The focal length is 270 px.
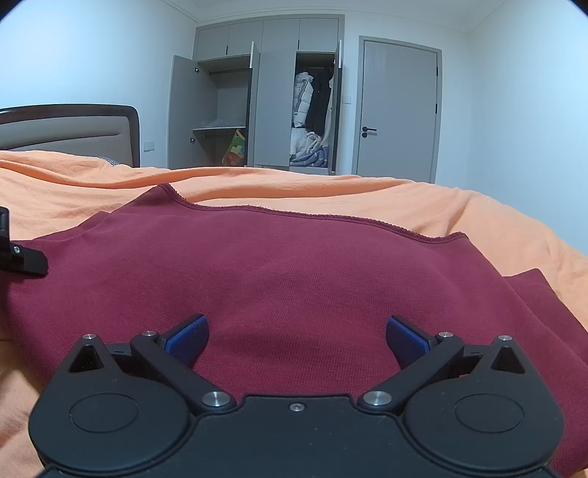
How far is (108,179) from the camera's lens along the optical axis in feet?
2.033

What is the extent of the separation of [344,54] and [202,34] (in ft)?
5.699

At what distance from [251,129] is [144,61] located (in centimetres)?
137.2

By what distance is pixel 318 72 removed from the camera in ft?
8.595

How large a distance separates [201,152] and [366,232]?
11.357ft

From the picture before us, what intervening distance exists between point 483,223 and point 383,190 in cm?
27.8

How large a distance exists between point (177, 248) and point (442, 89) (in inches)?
125.37

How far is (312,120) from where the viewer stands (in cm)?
275.5

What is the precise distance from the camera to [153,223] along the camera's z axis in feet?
0.781

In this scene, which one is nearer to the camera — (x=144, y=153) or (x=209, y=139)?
(x=144, y=153)

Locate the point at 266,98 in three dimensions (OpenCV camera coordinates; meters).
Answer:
(-0.347, -1.654, 2.618)

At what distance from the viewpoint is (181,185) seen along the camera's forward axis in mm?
536

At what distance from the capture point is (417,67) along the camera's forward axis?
7.380 ft

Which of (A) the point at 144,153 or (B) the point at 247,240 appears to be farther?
(A) the point at 144,153

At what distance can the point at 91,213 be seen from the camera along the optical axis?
345mm

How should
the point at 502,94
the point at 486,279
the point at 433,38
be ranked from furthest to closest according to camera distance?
the point at 433,38 > the point at 502,94 > the point at 486,279

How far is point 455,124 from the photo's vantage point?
2399 mm

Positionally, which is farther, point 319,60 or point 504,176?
point 319,60

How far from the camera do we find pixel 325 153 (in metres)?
2.782

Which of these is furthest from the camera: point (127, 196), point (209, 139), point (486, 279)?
point (209, 139)

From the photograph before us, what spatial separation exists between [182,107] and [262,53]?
3.569ft

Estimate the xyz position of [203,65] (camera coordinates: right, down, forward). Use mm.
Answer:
(-1177, -2303, 2654)

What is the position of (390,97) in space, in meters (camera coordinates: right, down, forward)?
(0.964, -1.634, 2.449)
